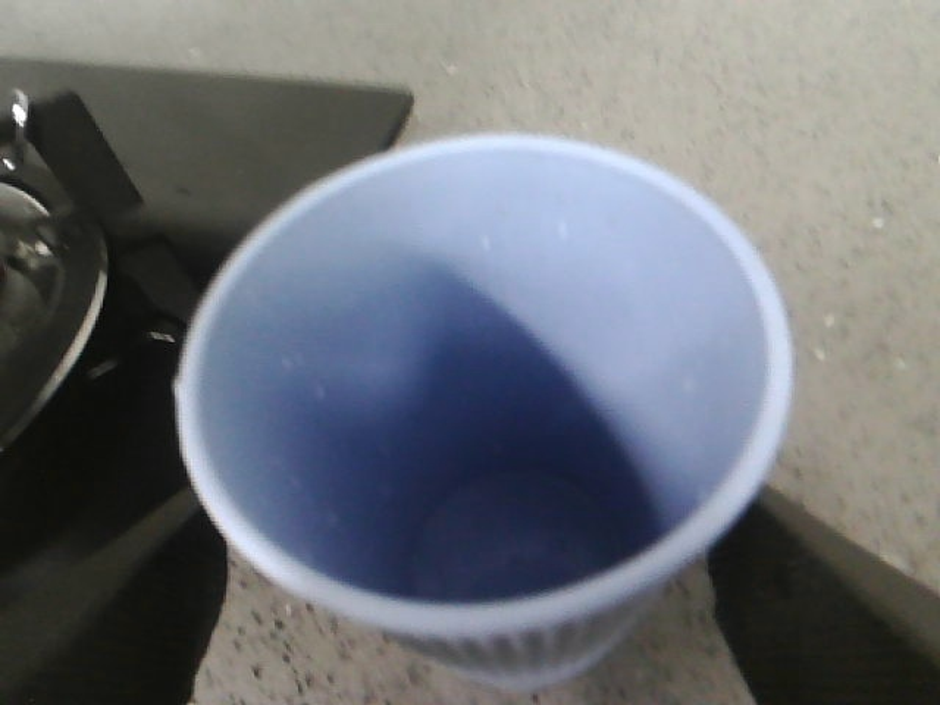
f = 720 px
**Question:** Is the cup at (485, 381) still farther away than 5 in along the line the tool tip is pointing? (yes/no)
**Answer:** No

